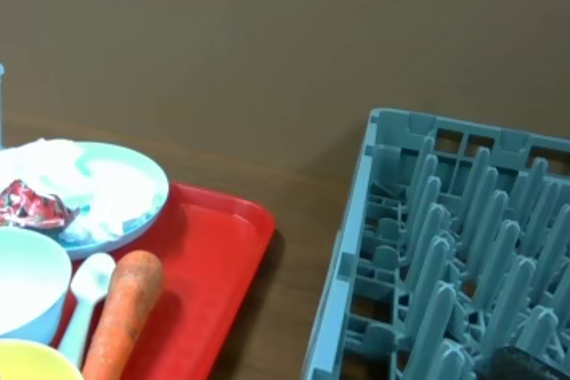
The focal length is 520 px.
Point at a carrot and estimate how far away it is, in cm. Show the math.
Position in the image: (135, 287)
Opposite edges: (93, 337), (131, 350)
Apparent size = √((131 - 93)² + (350 - 337)²) = 40 px
Real size ≈ 2.5 cm
Depth = focal length · real size / apparent size = 520 · 2.5 / 40 = 32.5 cm
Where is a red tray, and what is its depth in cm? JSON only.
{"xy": [209, 234], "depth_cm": 48.3}
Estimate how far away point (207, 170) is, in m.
0.62
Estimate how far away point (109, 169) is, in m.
0.51
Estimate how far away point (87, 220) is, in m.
0.44
